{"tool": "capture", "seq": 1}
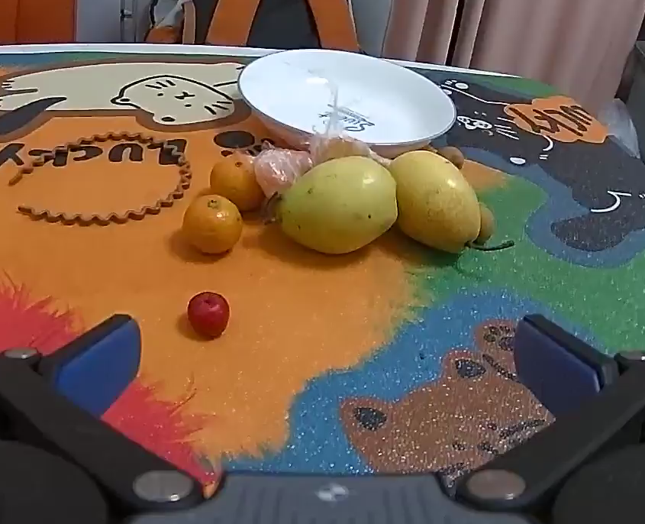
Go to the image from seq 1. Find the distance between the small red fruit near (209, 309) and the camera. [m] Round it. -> 0.32
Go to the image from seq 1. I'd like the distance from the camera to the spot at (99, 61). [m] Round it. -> 0.59
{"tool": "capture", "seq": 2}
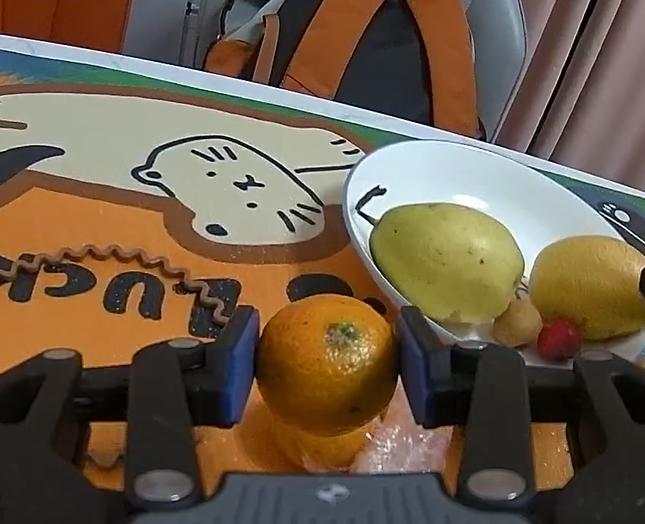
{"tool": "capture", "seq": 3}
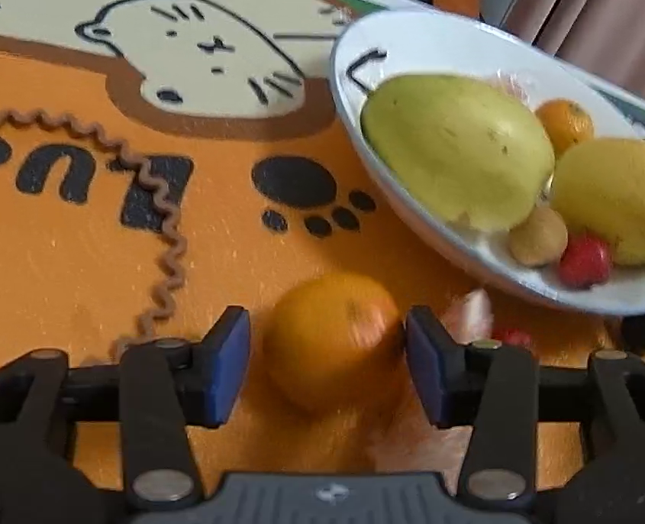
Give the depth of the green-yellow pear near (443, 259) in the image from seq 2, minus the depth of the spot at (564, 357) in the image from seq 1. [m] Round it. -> 0.16
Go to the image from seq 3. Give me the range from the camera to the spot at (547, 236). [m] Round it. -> 0.23
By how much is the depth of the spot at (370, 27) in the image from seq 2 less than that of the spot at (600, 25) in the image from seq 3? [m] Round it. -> 0.75
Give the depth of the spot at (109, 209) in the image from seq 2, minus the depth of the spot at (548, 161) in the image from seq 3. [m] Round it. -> 0.10
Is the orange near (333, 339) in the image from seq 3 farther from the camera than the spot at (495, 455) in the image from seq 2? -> Yes.
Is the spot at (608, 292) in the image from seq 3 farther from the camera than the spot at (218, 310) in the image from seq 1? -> No.
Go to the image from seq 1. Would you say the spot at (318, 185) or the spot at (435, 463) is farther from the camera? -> spot at (318, 185)
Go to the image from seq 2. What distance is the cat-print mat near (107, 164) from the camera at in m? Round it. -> 0.34
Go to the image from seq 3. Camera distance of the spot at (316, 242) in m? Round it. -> 0.22
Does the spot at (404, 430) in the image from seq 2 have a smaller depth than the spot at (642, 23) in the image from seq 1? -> Yes.
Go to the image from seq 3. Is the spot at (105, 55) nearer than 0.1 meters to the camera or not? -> No.
